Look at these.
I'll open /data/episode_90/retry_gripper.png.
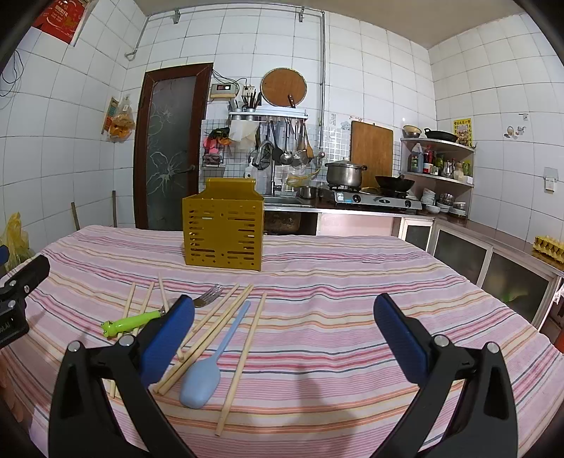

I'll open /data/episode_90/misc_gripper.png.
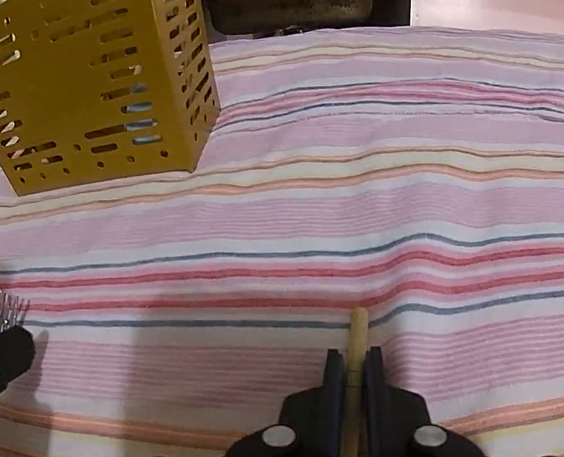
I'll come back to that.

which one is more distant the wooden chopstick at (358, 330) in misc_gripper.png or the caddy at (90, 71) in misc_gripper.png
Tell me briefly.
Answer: That's the caddy.
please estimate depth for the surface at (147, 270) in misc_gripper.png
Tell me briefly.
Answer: The surface at (147, 270) in misc_gripper.png sits about 6.4 inches away.
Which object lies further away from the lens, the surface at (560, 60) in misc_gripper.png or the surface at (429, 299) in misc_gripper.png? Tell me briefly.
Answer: Probably the surface at (560, 60) in misc_gripper.png.
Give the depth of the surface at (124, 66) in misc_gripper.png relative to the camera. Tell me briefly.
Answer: Estimated at 7.0 inches.
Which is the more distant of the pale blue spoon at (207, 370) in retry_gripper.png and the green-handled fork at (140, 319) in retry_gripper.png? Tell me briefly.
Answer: I'd go with the green-handled fork.
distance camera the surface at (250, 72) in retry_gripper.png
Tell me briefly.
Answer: It's 55.0 inches away.
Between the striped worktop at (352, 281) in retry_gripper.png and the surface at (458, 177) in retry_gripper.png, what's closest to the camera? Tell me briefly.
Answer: That's the striped worktop at (352, 281) in retry_gripper.png.
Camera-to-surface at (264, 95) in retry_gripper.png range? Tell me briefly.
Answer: That's 57.2 inches.
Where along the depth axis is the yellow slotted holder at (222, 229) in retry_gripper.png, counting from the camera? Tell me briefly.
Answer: It's about 14.9 inches away.
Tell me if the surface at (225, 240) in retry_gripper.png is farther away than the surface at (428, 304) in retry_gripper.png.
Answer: Yes.
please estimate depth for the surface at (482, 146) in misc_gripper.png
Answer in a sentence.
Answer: The camera is 7.4 inches from the surface at (482, 146) in misc_gripper.png.
